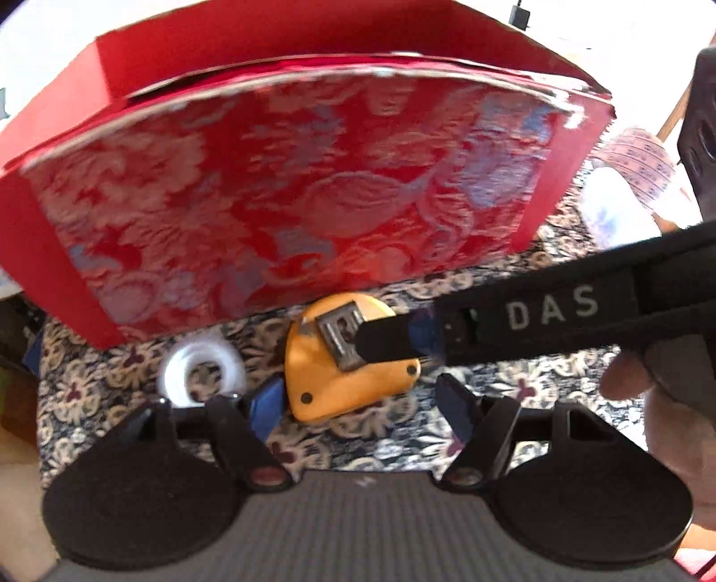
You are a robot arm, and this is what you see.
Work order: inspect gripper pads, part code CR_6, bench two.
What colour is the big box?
Red.
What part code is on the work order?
CR_6
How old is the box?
I can't tell the box's age from a photo.
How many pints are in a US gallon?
Eight pints.
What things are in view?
A patterned box, a rounded object with a metal tab, a pale ring, a patterned cloth and a gripper.
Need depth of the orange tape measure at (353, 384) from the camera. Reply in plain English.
I'd say 5.9 in.
